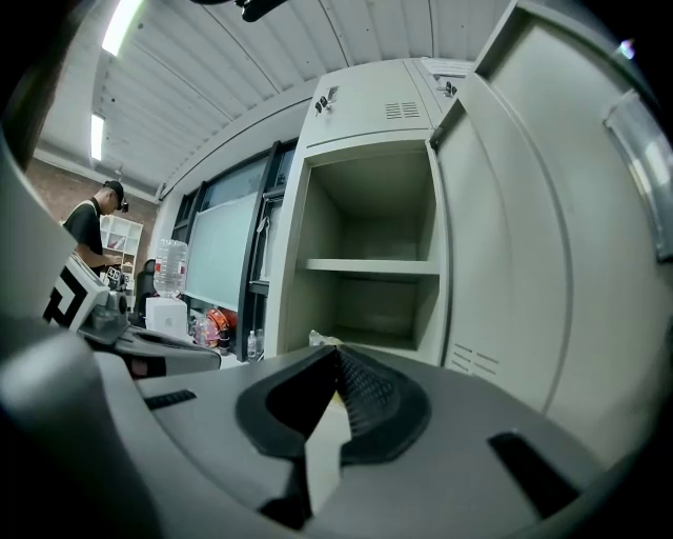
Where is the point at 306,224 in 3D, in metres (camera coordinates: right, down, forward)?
(-0.074, -0.104, 0.376)

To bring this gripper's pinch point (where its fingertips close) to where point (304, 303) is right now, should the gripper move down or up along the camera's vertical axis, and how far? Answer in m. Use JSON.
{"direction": "down", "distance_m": 0.028}

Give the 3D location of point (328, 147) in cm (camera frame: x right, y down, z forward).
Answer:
(-1.7, -24.1, 27.6)

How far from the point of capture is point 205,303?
1.737 m

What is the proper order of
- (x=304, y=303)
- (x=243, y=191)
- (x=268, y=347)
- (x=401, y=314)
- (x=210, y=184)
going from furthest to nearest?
(x=210, y=184) → (x=243, y=191) → (x=401, y=314) → (x=304, y=303) → (x=268, y=347)

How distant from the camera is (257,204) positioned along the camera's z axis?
50.81 inches

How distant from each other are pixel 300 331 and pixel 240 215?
1.675 m

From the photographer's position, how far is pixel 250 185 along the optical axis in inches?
61.55

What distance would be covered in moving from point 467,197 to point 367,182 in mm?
275

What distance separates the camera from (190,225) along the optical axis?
1.884 meters

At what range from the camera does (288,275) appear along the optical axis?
0.274 meters

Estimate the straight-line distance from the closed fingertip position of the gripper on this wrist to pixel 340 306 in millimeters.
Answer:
548

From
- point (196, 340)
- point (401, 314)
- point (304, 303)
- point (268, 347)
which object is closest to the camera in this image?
point (268, 347)

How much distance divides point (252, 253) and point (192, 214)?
1815mm

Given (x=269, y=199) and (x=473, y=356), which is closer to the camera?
(x=473, y=356)

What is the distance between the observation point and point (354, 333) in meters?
0.542

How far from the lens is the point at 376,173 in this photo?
332 mm

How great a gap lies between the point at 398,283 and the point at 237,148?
2.252 meters

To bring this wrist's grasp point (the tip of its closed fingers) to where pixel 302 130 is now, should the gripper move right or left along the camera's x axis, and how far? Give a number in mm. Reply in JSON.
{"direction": "left", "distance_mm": 79}

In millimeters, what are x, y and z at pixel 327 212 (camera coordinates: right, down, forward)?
(-29, -173, 482)

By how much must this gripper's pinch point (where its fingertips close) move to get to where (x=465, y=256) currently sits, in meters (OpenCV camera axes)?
(0.158, -0.066, 0.050)

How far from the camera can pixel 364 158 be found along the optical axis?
11.00 inches

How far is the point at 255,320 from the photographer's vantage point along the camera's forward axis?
1.235 m

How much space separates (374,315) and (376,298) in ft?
0.217

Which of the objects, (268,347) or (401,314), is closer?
(268,347)

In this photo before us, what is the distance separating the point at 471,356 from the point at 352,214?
57.8 cm
